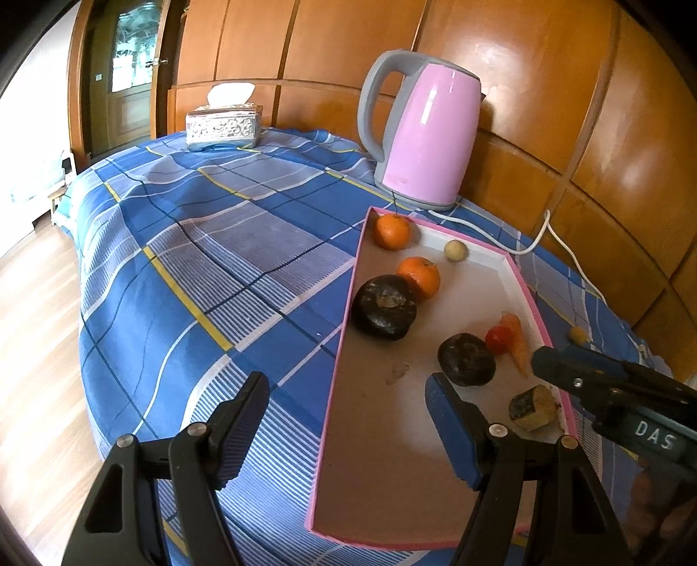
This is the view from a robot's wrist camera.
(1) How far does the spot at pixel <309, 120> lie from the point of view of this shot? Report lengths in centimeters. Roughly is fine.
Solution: 61 cm
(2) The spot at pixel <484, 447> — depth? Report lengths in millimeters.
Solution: 65 mm
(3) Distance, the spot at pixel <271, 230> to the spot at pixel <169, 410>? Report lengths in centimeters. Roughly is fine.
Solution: 21 cm
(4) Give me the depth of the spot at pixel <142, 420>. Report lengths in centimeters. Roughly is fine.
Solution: 16 cm
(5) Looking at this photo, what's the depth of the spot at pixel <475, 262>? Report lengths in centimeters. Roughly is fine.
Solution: 31 cm
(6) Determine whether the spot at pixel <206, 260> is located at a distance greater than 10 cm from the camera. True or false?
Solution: true
